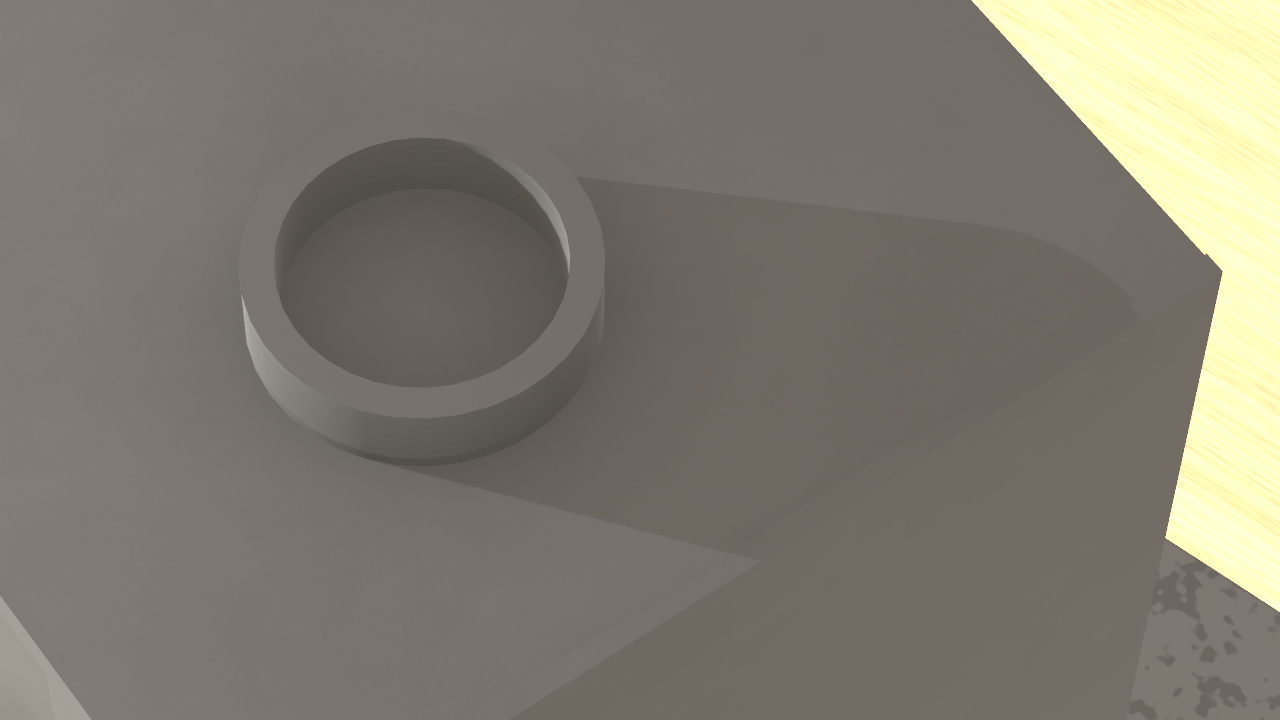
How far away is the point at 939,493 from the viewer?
126.6cm

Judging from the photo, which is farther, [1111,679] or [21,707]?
[1111,679]

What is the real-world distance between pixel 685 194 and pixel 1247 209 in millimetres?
1195

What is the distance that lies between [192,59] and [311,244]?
68 mm

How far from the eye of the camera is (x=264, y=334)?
1232mm

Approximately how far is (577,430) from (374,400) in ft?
0.186

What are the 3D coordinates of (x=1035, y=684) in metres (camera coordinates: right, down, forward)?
(0.116, 0.095, 1.420)

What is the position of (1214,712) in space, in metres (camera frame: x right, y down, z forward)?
(0.186, 0.114, 1.571)

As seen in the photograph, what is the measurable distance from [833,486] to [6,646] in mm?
216

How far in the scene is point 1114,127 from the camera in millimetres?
2468

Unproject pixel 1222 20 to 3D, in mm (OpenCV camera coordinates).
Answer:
(300, -175, 2503)

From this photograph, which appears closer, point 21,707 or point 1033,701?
point 21,707

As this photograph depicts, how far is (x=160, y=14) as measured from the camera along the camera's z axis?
1.312 m

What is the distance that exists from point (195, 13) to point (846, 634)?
0.797 feet

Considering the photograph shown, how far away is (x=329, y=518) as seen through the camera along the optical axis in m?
1.232

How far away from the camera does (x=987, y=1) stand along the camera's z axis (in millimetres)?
2507

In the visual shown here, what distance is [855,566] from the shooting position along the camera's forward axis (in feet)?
4.160

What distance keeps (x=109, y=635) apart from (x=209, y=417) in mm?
67

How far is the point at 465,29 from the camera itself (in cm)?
131.1

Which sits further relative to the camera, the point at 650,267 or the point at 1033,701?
the point at 1033,701

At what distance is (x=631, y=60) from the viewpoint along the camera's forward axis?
4.287ft
